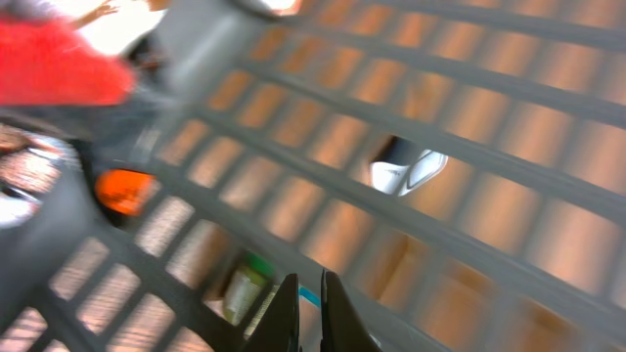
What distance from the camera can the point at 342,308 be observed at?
7.1 centimetres

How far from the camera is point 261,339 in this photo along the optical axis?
5.9 cm

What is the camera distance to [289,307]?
73 mm
